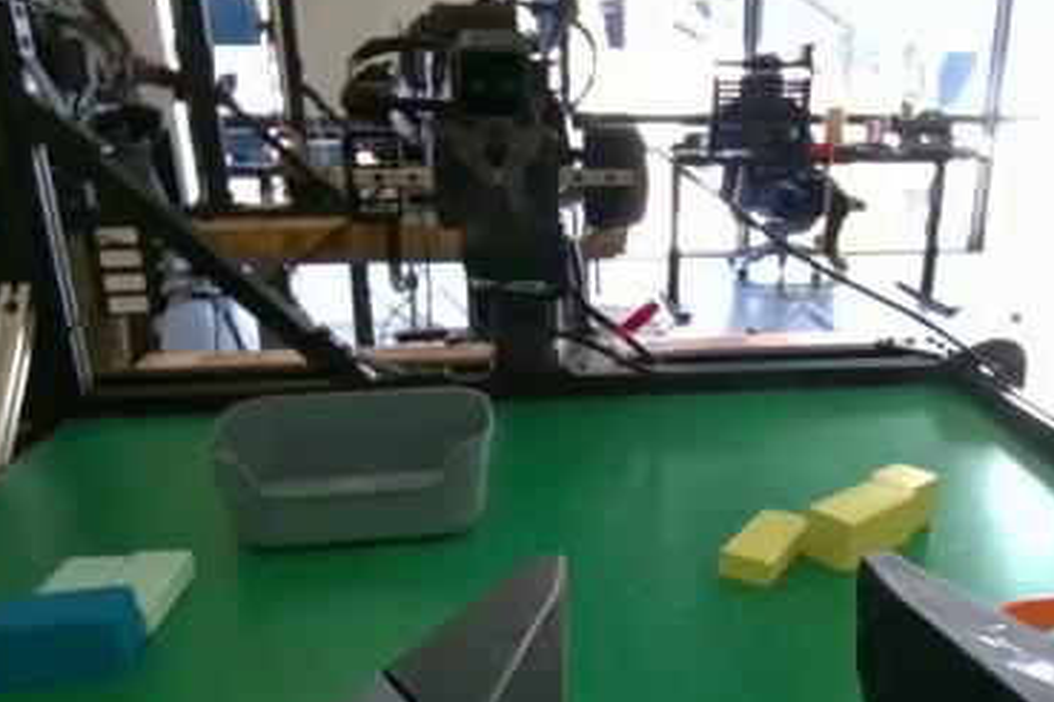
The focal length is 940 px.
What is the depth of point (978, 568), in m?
0.50
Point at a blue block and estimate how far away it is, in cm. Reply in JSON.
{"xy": [50, 640], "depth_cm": 38.9}
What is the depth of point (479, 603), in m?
0.09
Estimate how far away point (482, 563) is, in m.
0.50
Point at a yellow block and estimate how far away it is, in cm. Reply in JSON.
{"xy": [760, 551], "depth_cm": 48.9}
